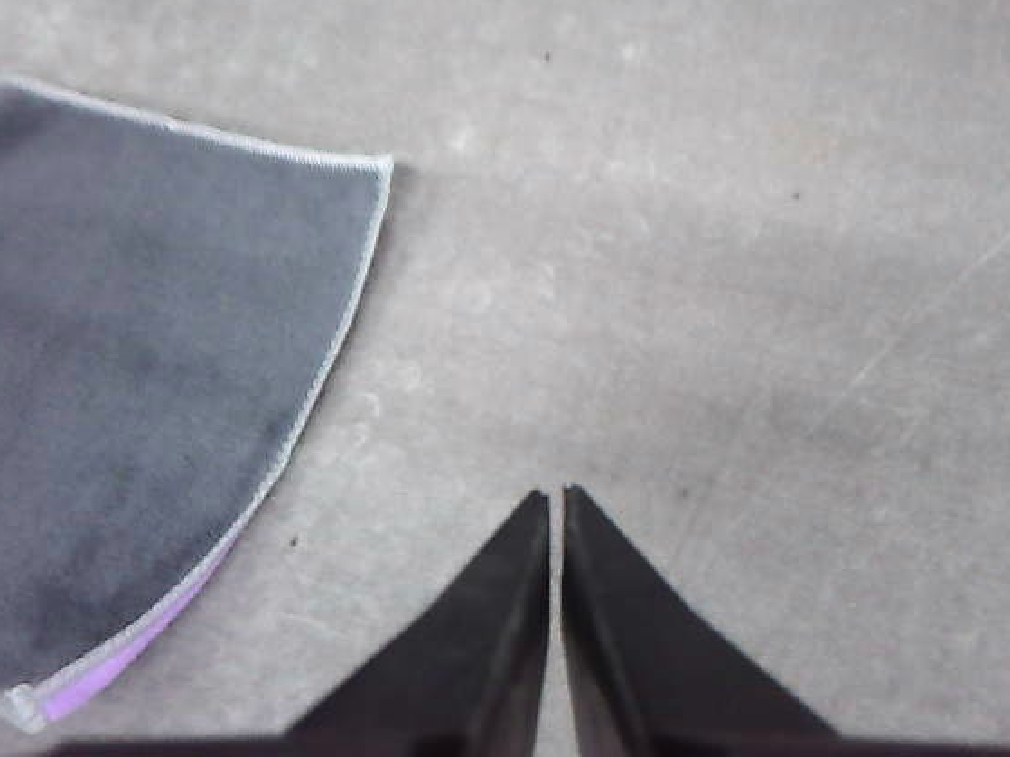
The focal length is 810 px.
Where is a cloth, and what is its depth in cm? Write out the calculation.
Position in the image: (125, 380)
Edge pixels: (60, 717), (186, 125)
Apparent size = √((186 - 60)² + (717 - 125)²) = 605 px
Actual size ≈ 25.7 cm
Depth = focal length · actual size / apparent size = 810 · 25.7 / 605 = 34.4 cm
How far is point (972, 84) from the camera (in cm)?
34.7
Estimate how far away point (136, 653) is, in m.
0.299
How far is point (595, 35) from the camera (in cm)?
38.5
